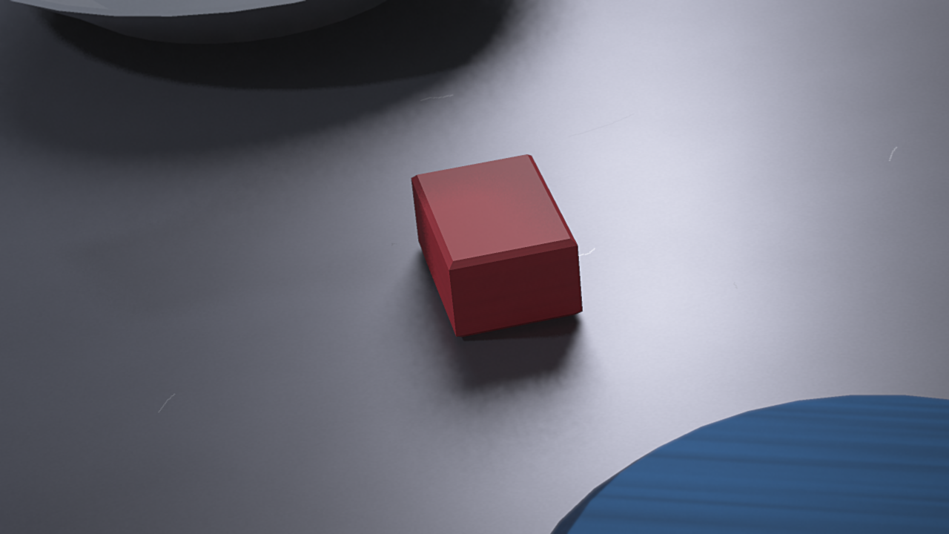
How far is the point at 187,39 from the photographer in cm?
58.5

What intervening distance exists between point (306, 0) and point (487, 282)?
0.394 feet

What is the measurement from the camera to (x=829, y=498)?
23.7cm

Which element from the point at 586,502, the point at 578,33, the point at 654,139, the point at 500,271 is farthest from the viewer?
the point at 578,33

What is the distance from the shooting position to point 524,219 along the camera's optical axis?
467 mm

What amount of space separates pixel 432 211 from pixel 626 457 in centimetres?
7.5

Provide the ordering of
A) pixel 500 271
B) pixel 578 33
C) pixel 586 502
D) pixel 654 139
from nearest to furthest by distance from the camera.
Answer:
pixel 586 502
pixel 500 271
pixel 654 139
pixel 578 33

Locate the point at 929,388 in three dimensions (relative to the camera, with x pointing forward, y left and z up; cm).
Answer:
(43.8, -8.6, -2.3)

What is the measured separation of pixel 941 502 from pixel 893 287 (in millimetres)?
237

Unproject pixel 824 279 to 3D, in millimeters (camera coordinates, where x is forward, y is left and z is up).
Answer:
(472, -72, -3)

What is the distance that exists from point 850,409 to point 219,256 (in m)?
0.270

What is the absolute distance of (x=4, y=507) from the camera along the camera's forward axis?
1.414ft

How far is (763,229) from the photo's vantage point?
491mm

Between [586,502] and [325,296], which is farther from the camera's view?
[325,296]

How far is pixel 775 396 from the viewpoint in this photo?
44.0 cm

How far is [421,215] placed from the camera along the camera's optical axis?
1.582 feet

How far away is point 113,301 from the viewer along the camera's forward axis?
1.604 feet

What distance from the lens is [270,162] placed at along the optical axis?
534 mm

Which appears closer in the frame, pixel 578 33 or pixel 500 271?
pixel 500 271

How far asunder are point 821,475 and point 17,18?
413mm

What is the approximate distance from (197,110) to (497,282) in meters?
0.129

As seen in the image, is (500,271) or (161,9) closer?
(500,271)

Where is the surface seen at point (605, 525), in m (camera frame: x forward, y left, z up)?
(0.236, -0.013, -0.026)
